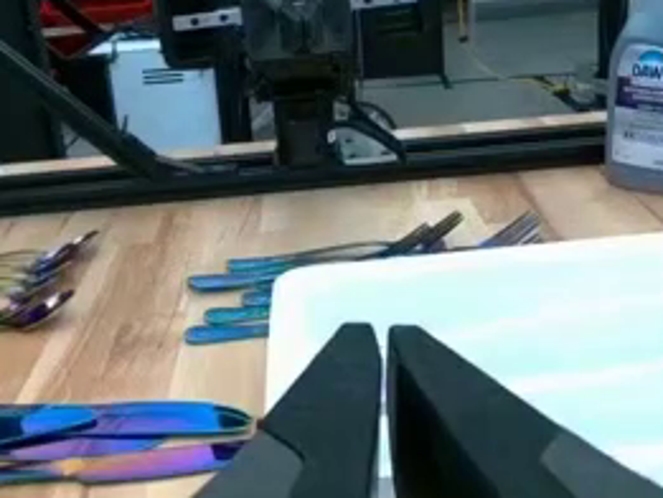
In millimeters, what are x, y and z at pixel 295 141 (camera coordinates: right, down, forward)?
(-33, -98, 747)

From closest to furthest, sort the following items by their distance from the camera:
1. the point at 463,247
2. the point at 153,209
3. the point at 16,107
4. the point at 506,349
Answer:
the point at 506,349 → the point at 463,247 → the point at 153,209 → the point at 16,107

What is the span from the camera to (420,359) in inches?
3.71

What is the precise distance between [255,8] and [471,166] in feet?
0.979

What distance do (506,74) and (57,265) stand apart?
486.8cm

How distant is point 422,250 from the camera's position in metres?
0.612

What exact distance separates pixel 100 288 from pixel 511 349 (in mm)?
311

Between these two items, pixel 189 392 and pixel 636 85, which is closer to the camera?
pixel 189 392

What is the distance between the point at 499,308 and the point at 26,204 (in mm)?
492

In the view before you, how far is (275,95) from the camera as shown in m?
0.725

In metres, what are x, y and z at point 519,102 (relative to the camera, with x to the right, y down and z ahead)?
(0.997, -0.780, 4.410)

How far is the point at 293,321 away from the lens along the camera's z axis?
0.411 metres

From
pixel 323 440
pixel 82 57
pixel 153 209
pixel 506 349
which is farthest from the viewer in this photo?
pixel 82 57

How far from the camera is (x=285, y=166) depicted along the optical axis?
76.1cm

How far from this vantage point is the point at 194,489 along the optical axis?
38.2 cm

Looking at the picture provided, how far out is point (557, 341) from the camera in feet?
1.377

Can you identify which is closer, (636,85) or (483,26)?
(636,85)

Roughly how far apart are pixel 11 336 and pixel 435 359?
49.2 cm

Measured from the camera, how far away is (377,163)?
0.768 m

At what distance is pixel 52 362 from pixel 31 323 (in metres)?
0.061

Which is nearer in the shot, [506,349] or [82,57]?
[506,349]

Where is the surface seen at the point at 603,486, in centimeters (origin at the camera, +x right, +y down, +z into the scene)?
(2.1, 1.8, 6.6)

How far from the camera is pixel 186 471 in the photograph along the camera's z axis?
0.392 metres
